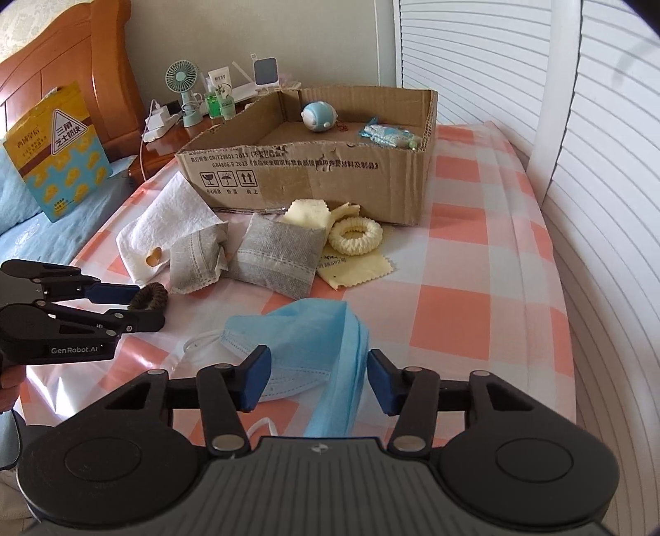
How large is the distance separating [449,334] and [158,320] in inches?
8.52

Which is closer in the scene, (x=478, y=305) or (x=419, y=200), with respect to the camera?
(x=478, y=305)

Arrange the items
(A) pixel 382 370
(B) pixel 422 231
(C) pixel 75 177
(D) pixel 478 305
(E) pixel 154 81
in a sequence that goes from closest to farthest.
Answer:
(A) pixel 382 370 → (D) pixel 478 305 → (B) pixel 422 231 → (C) pixel 75 177 → (E) pixel 154 81

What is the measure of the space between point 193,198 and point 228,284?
0.124m

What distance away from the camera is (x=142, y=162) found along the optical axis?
642 mm

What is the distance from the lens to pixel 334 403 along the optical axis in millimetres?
129

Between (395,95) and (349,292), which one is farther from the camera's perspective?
(395,95)

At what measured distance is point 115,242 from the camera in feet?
1.068

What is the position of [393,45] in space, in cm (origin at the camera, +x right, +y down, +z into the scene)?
(23.5, -78.1, 77.2)

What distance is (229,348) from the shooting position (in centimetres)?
20.4

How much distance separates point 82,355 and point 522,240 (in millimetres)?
354

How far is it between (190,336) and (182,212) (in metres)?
0.154

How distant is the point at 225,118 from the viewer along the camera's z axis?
71.0 centimetres

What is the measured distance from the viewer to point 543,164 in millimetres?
301

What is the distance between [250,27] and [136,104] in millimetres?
433

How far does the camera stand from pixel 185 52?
72.9 centimetres

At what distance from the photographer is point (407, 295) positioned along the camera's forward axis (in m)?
0.221

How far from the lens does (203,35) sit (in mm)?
699

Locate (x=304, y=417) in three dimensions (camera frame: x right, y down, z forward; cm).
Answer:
(-1.0, 8.0, 17.1)

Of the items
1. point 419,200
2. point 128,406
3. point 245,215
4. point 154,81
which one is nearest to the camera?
point 128,406

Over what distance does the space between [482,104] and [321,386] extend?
0.572 metres

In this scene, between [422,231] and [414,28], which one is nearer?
[422,231]

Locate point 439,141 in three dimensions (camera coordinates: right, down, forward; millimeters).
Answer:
(165, -198, 380)
